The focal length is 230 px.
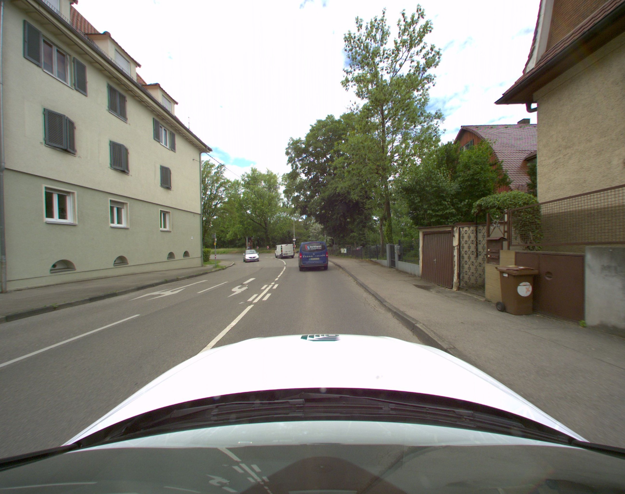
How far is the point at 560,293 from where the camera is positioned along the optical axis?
162 inches

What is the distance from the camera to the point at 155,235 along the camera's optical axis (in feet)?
50.9

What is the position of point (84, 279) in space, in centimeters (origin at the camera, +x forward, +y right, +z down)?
(1075, -1067, 155)

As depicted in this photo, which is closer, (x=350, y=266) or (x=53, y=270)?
(x=53, y=270)

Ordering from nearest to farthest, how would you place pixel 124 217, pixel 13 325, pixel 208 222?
pixel 13 325, pixel 124 217, pixel 208 222

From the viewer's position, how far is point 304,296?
724 centimetres

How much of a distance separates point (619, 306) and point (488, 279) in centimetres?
255

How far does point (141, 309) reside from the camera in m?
6.39

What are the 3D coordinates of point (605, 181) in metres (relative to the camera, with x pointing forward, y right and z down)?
(4.51, 5.55, -1.23)

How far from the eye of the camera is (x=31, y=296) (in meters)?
7.59

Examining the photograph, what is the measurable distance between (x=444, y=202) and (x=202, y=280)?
11.9 metres

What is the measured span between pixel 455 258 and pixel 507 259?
2113 mm

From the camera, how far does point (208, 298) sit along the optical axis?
7559 mm

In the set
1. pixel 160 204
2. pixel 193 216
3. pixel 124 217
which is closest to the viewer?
pixel 124 217

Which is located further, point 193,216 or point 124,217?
point 193,216

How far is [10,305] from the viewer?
21.3ft

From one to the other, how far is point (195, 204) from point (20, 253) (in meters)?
12.8

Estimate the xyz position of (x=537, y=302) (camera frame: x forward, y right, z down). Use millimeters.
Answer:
(4507, 4253, 1078)

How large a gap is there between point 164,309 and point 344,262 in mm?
12806

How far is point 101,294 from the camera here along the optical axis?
27.0 feet

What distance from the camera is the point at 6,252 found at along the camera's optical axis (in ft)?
26.2

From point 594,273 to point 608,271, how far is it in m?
0.18

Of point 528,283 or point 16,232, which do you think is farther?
point 16,232
